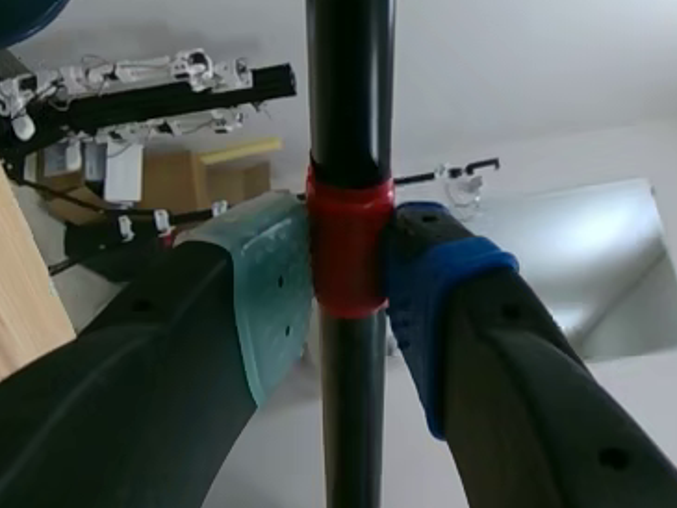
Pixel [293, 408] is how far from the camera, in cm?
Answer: 256.7
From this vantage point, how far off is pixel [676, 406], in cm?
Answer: 231.6
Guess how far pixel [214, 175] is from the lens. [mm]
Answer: 2552
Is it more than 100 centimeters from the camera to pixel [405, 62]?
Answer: Yes
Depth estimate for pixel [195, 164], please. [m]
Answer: 2.374
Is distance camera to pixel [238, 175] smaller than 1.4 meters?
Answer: No
